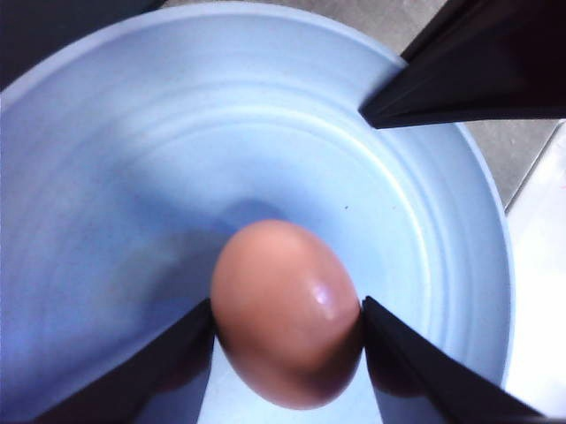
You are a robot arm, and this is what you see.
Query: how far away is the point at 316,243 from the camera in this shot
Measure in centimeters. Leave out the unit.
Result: 11.3
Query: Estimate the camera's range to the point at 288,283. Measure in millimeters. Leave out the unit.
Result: 103
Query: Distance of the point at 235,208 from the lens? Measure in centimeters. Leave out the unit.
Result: 14.3
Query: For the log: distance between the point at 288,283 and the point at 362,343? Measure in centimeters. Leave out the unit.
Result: 3.1
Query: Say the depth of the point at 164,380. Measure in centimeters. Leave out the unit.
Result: 8.2
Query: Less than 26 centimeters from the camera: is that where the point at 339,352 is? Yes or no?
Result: yes
